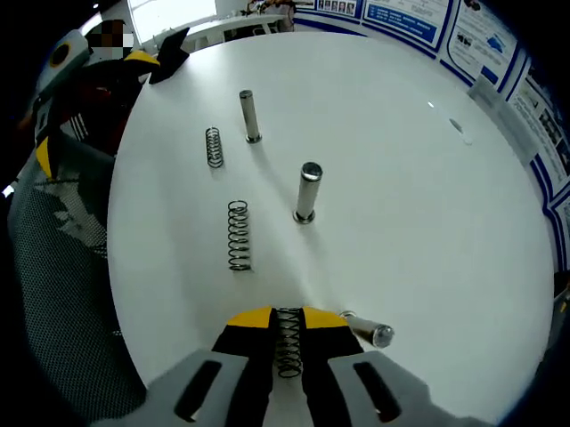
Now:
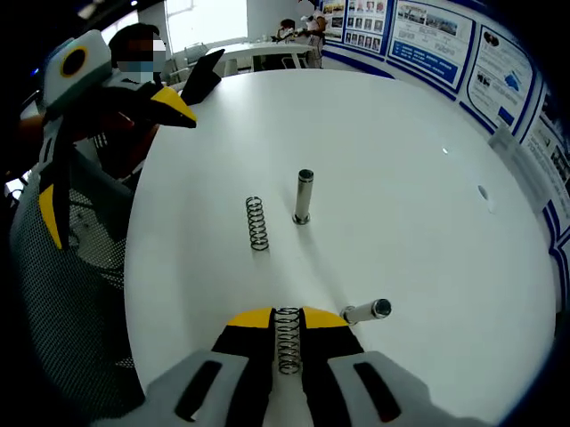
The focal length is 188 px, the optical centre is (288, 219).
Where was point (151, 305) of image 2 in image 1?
[131, 239]
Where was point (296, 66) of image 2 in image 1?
[267, 34]
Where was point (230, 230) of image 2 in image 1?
[196, 160]
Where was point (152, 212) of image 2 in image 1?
[133, 166]
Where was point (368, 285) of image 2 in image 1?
[324, 187]
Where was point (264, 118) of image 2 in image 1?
[228, 76]
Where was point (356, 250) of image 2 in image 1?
[310, 159]
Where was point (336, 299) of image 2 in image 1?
[291, 200]
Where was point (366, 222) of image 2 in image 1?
[319, 137]
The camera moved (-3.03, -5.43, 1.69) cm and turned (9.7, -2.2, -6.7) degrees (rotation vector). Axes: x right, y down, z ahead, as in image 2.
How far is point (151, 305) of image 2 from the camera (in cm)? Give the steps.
In image 1: (131, 239)
Lens distortion: too large to triangulate
Depth by eye ≈ 12.9 cm
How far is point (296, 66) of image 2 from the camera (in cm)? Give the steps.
In image 1: (267, 34)
Lens distortion: too large to triangulate
Depth by eye ≈ 153.1 cm
